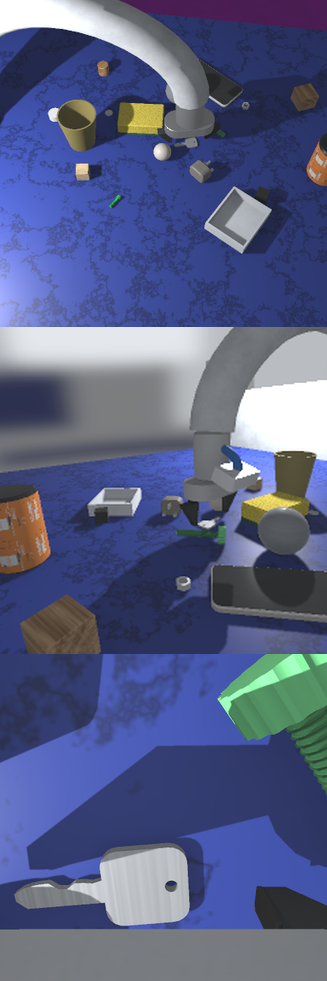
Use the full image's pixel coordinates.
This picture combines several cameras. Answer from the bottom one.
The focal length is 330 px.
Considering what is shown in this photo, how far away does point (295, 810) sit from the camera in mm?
97

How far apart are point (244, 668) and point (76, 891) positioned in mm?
79

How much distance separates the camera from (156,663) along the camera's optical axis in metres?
0.082

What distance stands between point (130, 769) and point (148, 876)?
3.3 centimetres

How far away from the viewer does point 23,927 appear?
107mm

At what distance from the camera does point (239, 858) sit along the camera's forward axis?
102 mm

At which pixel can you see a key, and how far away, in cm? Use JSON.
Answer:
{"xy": [124, 886], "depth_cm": 9.9}

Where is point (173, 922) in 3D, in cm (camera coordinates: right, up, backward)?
(0.3, -3.5, -10.9)

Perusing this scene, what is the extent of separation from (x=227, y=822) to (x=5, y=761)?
0.214 ft

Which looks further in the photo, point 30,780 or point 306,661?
point 30,780

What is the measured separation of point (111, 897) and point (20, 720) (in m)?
0.057

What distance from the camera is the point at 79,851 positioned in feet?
0.323

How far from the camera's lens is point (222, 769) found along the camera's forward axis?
0.302ft

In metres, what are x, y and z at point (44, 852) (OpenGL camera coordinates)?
(-0.036, -0.011, -0.098)

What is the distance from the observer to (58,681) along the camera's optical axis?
83mm

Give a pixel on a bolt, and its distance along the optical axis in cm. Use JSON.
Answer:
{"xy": [321, 734], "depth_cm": 7.1}

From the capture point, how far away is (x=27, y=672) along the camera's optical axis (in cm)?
8.1
